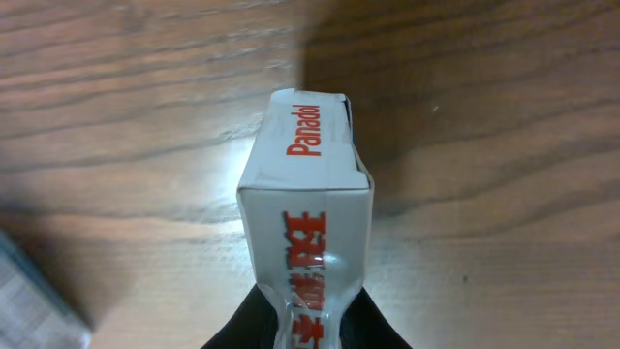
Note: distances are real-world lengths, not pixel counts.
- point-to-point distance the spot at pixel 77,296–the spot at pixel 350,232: 8in.
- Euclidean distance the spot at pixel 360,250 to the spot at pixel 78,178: 6in.
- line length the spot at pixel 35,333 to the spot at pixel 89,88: 6in.
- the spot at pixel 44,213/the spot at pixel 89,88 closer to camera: The spot at pixel 89,88.
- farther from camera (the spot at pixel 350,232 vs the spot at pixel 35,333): The spot at pixel 35,333.
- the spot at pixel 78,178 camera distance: 6in.
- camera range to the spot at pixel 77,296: 8in.
